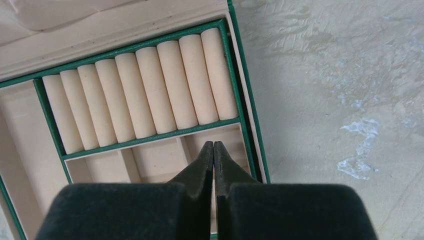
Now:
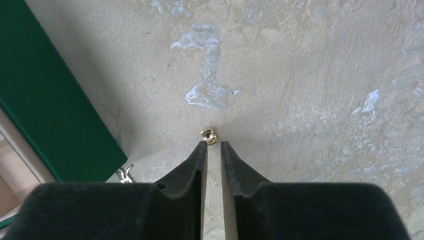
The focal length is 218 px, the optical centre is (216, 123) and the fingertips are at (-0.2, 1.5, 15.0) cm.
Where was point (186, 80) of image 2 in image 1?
[343, 153]
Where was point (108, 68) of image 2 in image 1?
[286, 129]
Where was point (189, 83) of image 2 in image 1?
[344, 155]
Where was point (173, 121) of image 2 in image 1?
[321, 179]
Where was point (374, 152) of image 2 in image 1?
out of view
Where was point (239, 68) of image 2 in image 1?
[385, 155]
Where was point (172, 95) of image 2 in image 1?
[327, 160]
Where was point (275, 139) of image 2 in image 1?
[394, 210]
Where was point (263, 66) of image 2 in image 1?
[403, 158]
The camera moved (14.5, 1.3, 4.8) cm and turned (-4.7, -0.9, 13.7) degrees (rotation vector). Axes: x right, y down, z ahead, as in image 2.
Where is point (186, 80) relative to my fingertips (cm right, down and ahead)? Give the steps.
Same point in image 1: (343, 153)
Lens distortion: small
Without the rotation = (343, 153) rotated by (4.7, 0.9, -13.7) degrees = (349, 104)
Parallax in x = 349 - 186 = 163 px
Pixels from centre = 349 - 216 = 133 px
Depth = (focal length * move right - pixels from centre * move ahead) / parallax = (218 * 14.5 - 133 * 4.8) / 163 = (3161 - 638.4) / 163 = 2522.6 / 163 = 15.5 cm
Right of the camera = (x - centre x) * depth / focal length = (186 - 216) * 15.5 / 218 = -2.1 cm
Down from the camera = (y - centre y) * depth / focal length = (80 - 123) * 15.5 / 218 = -3.1 cm
From the fingertips = (right, down, depth) - fingertips = (-2.1, -3.1, 15.5) - (-0.2, 1.5, 15.0) = (-1.9, -4.6, 0.5) cm
Between the fingers? no
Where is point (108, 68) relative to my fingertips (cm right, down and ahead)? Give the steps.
Same point in image 1: (286, 129)
Lens distortion: small
Without the rotation = (286, 129) rotated by (4.7, 0.9, -13.7) degrees = (287, 94)
Parallax in x = 287 - 108 = 179 px
Pixels from centre = 287 - 216 = 71 px
Depth = (focal length * move right - pixels from centre * move ahead) / parallax = (218 * 14.5 - 71 * 4.8) / 179 = (3161 - 340.8) / 179 = 2820.2 / 179 = 15.8 cm
Right of the camera = (x - centre x) * depth / focal length = (108 - 216) * 15.8 / 218 = -7.8 cm
Down from the camera = (y - centre y) * depth / focal length = (68 - 123) * 15.8 / 218 = -4.0 cm
From the fingertips = (right, down, depth) - fingertips = (-7.8, -4.0, 15.8) - (-0.2, 1.5, 15.0) = (-7.6, -5.5, 0.8) cm
Between the fingers? no
